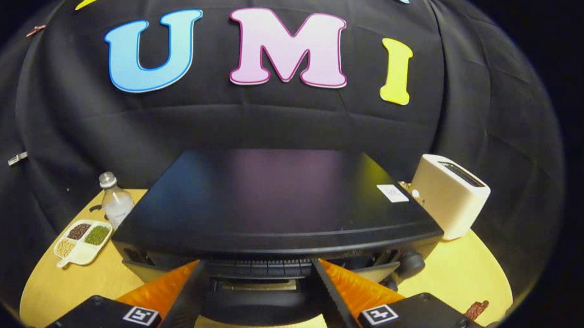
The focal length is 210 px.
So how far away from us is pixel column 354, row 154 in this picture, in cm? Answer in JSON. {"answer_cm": 34.1}
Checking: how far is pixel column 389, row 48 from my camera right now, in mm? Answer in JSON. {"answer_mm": 588}
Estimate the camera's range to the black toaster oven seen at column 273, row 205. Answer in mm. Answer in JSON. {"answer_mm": 194}
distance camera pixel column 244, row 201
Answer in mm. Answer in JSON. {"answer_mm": 198}
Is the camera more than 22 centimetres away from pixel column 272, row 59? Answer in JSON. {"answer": true}
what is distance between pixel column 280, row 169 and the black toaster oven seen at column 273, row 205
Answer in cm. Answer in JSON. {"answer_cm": 8.1}
